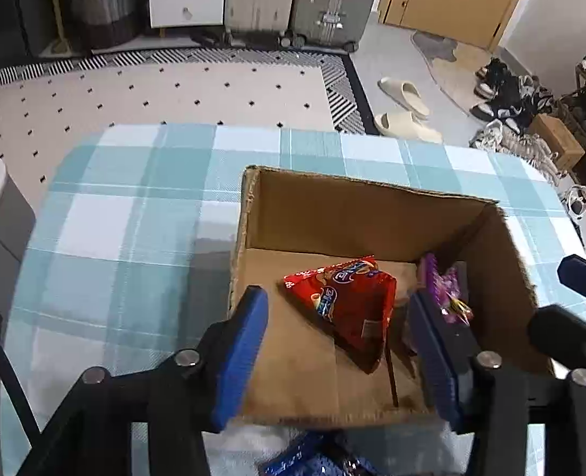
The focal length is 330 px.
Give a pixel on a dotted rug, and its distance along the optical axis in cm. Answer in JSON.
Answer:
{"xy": [159, 91], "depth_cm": 110.6}

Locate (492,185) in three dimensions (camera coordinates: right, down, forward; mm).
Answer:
(274, -69, 396)

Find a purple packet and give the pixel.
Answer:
[448,291]

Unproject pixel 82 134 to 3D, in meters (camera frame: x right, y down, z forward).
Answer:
(-0.753, -0.336, 0.955)

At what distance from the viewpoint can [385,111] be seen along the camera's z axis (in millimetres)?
1185

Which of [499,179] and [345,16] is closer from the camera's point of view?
[499,179]

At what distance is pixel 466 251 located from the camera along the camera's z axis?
0.877 ft

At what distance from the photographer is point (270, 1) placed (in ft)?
3.804

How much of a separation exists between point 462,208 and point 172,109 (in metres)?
1.084

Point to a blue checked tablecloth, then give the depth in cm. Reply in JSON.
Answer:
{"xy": [131, 205], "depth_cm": 30.3}

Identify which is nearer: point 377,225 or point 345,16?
point 377,225

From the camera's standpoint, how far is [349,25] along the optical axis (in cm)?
127.1

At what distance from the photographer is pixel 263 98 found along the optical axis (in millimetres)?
1143

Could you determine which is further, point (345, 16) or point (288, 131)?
point (345, 16)

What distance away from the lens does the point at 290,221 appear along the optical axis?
25.9cm

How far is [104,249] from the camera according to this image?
0.274 metres

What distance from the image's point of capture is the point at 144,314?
25.0 centimetres

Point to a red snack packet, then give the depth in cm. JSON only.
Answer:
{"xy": [348, 307], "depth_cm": 24.6}

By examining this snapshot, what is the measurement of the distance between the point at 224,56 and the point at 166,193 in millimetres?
1212

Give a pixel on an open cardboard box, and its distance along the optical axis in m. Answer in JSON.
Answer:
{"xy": [363, 189], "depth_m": 0.230}

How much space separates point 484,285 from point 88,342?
33.2 centimetres

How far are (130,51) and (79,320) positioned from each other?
4.838 ft
